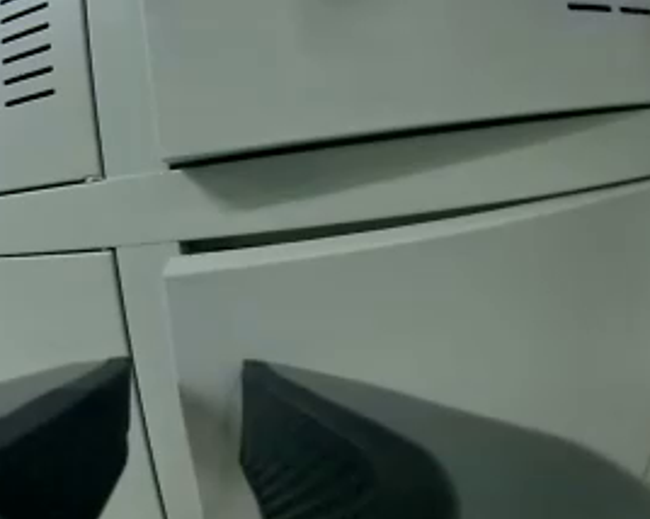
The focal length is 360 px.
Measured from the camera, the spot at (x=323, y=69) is 0.119 metres away.
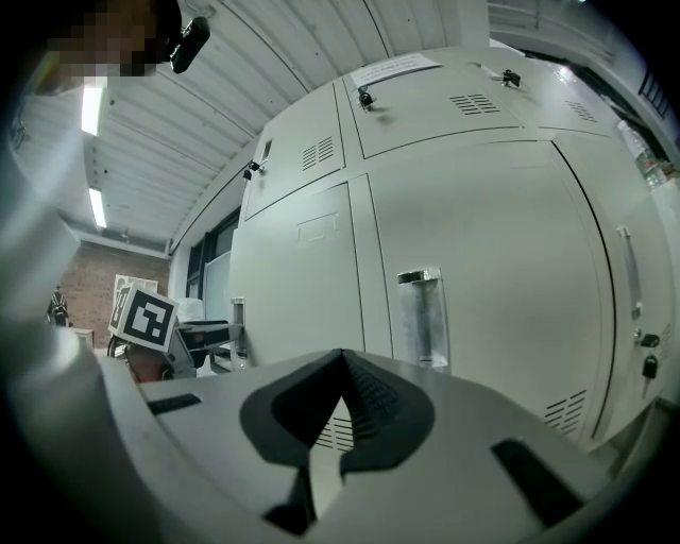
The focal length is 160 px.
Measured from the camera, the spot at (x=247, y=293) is 0.284 metres away.
